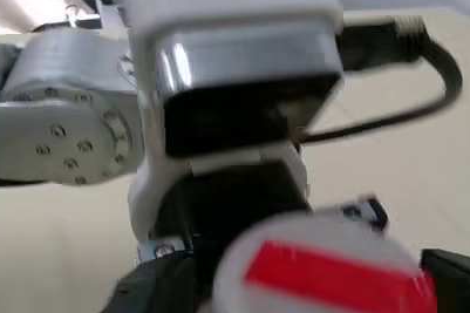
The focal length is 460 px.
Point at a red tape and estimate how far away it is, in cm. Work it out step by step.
Pixel: (381, 292)
Endpoints: (258, 254), (434, 309)
Size in pixels = √((434 − 258)² + (309 − 254)²) = 184 px
Actual size ≈ 3.4 cm
Depth = focal length × actual size ÷ size in pixels = 460 × 3.4 ÷ 184 = 8.5 cm
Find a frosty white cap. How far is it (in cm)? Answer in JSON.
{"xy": [324, 304], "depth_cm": 8.1}
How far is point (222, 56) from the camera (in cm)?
9.2
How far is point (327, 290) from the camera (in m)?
0.083
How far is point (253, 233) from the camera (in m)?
0.094
